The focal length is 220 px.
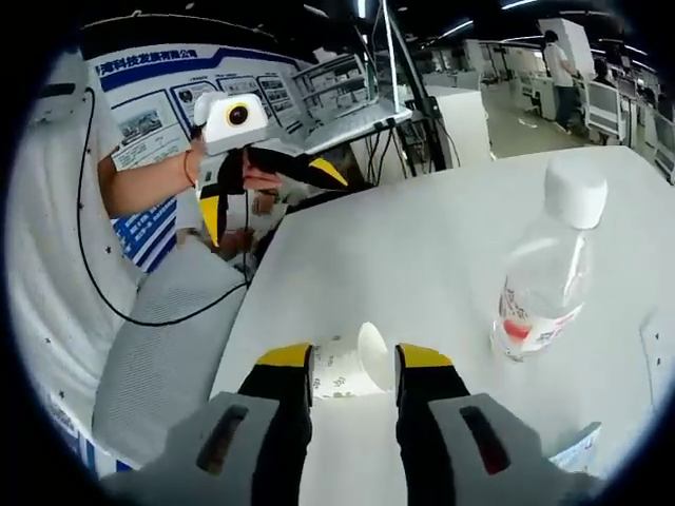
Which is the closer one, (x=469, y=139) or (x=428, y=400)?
(x=428, y=400)

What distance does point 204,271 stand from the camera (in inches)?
13.21

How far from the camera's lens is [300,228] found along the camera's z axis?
47.7cm

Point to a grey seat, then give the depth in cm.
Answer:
[174, 337], 24.6 cm

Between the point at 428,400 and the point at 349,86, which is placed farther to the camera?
the point at 349,86

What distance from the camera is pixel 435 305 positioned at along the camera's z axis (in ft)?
0.741

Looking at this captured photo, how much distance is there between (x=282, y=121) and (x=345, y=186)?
11.326ft

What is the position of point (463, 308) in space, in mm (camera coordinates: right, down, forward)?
(121, 66, 207)

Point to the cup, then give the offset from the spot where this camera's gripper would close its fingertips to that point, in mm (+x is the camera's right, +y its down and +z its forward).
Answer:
(343, 371), offset (-16, 38, 18)

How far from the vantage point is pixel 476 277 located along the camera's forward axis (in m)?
0.227

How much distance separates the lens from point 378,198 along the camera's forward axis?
1.458 ft

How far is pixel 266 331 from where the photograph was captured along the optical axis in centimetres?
28.8

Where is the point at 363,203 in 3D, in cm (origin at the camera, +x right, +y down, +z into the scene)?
(2.9, -8.6, 45.1)

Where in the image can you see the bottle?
(548, 264)

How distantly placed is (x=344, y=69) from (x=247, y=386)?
5060mm

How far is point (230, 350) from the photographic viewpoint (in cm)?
28.1

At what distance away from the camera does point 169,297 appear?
0.267 m

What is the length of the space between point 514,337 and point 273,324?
0.958ft

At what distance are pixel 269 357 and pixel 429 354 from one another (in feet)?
0.241

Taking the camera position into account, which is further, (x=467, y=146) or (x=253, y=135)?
(x=467, y=146)
